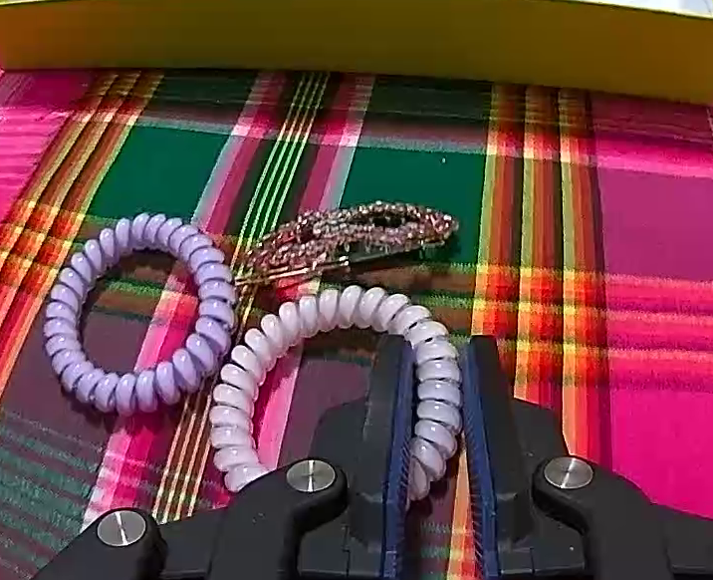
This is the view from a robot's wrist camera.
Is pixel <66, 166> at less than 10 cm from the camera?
no
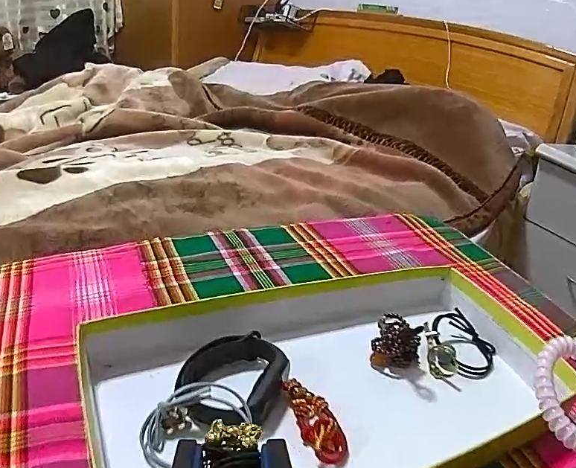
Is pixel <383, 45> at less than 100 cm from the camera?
no
